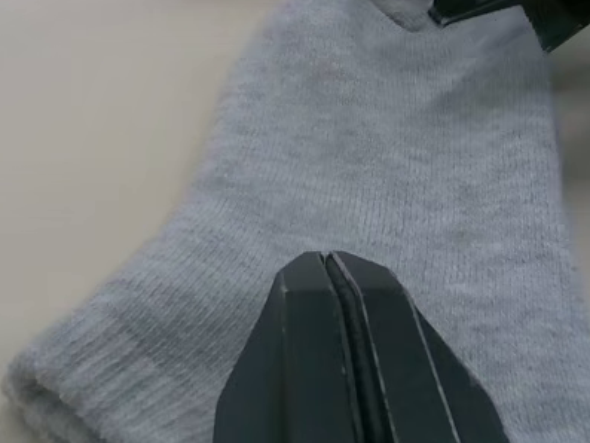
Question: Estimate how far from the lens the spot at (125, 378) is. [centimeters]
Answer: 8.2

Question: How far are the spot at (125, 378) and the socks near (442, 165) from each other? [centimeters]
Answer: 8.7

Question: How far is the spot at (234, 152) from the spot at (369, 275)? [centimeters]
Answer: 5.8

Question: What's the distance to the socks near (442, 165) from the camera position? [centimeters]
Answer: 13.6

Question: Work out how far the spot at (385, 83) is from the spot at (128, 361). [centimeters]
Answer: 10.3

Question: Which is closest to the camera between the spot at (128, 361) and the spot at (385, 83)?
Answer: spot at (128, 361)

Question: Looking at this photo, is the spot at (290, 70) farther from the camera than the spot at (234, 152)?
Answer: Yes

